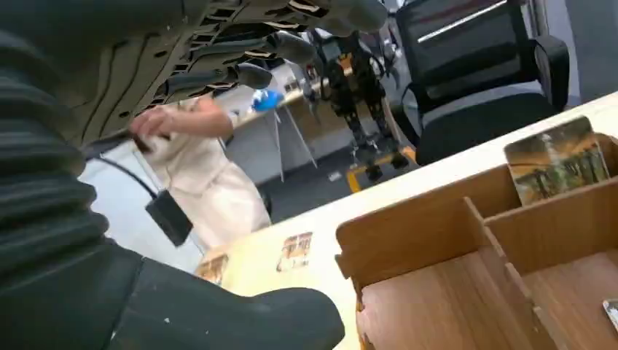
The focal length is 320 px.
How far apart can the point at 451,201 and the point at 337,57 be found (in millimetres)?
1901

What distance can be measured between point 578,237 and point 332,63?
189.3 centimetres

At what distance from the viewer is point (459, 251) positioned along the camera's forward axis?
0.787 ft

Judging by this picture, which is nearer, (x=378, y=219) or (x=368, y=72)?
(x=378, y=219)

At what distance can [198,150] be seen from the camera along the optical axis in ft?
2.91

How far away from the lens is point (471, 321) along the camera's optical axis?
20.5 cm

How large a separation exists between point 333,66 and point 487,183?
6.096 feet

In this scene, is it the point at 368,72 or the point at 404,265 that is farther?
the point at 368,72

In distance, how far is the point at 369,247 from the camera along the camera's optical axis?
0.24 meters

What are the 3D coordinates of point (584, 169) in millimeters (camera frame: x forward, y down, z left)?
(200, -7, -173)

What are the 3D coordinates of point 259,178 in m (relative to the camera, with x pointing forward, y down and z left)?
(2.931, -0.022, 0.538)

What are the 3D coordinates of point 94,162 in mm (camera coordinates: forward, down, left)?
(429, -25, 307)

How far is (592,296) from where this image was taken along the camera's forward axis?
0.19 meters

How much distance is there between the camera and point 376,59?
2.01 metres

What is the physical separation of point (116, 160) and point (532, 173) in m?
0.52

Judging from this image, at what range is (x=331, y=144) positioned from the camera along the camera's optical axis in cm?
289.8

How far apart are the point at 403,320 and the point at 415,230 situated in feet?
0.21

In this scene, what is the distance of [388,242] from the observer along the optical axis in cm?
23.7

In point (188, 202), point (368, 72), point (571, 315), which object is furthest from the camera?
point (368, 72)

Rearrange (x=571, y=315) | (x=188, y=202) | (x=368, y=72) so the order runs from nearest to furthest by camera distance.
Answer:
1. (x=571, y=315)
2. (x=188, y=202)
3. (x=368, y=72)

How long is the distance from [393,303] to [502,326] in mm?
71

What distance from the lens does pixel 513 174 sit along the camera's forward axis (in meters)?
0.21
